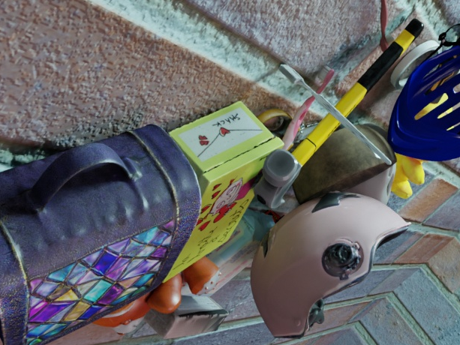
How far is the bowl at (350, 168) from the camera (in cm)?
103.4
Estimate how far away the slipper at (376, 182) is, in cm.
119.0
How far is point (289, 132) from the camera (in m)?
0.939
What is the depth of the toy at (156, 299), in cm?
91.1
